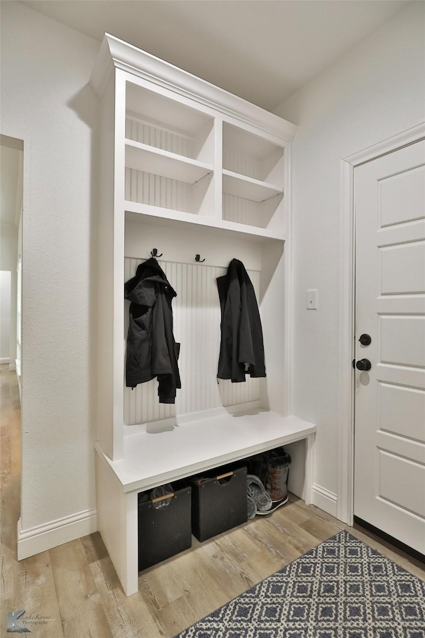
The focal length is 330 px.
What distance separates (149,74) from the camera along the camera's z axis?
172 centimetres

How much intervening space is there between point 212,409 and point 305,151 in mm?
1879

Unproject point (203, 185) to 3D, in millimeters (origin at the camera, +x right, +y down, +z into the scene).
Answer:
(-56, -839, 2096)

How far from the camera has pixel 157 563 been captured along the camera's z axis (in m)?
1.66

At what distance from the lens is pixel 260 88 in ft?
7.55

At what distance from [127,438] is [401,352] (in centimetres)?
159

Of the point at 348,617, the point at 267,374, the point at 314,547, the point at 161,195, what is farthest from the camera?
the point at 267,374

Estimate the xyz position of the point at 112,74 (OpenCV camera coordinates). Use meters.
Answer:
(-0.50, -1.24, 1.69)

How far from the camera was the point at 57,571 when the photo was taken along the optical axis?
1.61 m

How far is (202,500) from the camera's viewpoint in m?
1.82

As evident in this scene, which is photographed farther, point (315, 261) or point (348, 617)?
point (315, 261)

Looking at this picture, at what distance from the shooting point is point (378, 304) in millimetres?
1848

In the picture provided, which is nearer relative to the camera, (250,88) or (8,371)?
(250,88)

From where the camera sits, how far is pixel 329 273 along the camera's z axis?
6.86ft

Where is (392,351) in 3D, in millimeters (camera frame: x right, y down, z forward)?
(962, 175, 1782)

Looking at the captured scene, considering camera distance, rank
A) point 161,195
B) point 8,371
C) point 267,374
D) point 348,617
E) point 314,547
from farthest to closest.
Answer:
point 8,371, point 267,374, point 161,195, point 314,547, point 348,617

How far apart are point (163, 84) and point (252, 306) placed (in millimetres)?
1418

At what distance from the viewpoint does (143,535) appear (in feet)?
5.35

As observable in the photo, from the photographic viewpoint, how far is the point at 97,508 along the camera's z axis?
192cm

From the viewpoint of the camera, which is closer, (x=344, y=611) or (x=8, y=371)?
(x=344, y=611)

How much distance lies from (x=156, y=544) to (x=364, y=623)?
0.95 m

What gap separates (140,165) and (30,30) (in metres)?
0.81

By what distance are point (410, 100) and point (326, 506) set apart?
233 centimetres
